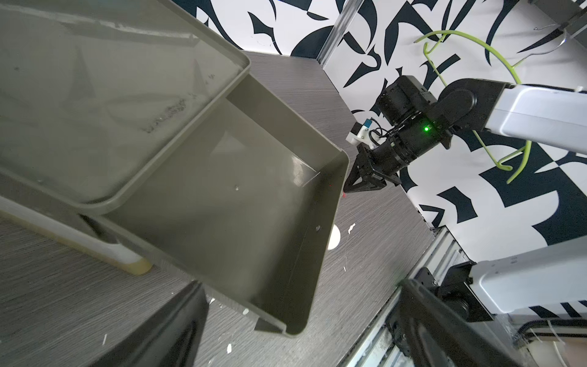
sensor-to-spot at pixel x=391, y=119 distance ... 352 mm.
sensor-to-spot at pixel x=464, y=205 distance ... 614 mm.
sensor-to-spot at pixel x=339, y=34 distance ... 770 mm.
